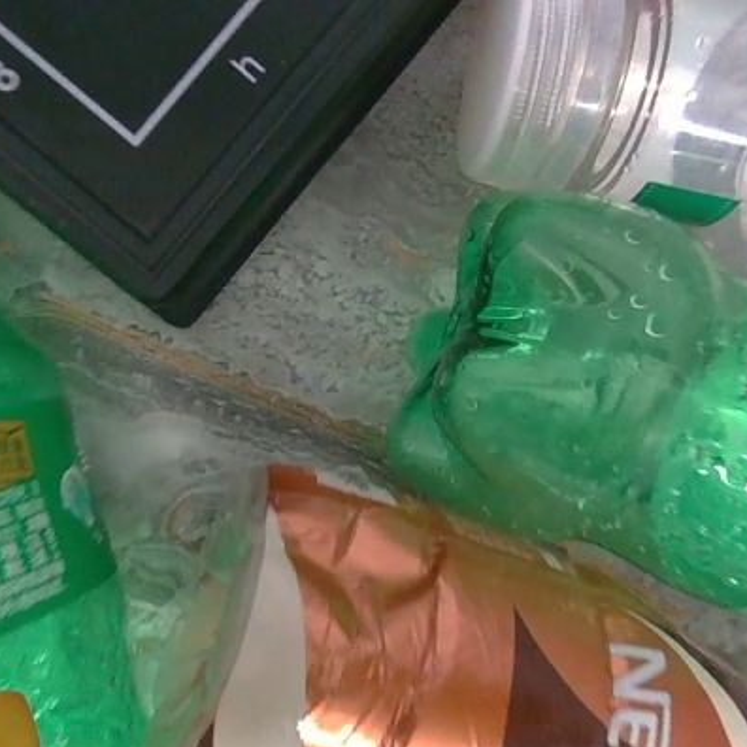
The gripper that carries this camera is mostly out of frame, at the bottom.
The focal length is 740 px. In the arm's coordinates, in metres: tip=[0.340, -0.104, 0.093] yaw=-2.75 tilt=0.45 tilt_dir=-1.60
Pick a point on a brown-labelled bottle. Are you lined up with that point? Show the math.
Brown-labelled bottle: pixel (487, 715)
Where the gripper would land: (378, 705)
Gap right in the image ~ 0.016 m
Gap up in the image ~ -0.005 m
Image right, in the arm's axes = (cos(yaw), sin(yaw)) = (cos(-2.75), sin(-2.75)) = (-0.924, -0.382)
Image up, in the arm's axes = (-sin(yaw), cos(yaw)) = (0.382, -0.924)
Move = gap right * image right + gap up * image up = 0.016 * (-0.924, -0.382) + (-0.005) * (0.382, -0.924) = (-0.017, -0.001) m
New position = tip + move = (0.340, -0.104) + (-0.017, -0.001) = (0.323, -0.105) m
Distance to move = sqrt((-0.017)**2 + (-0.001)**2) = 0.017 m
Lined up (within 0.02 m)? 0.017 < 0.02, so yes
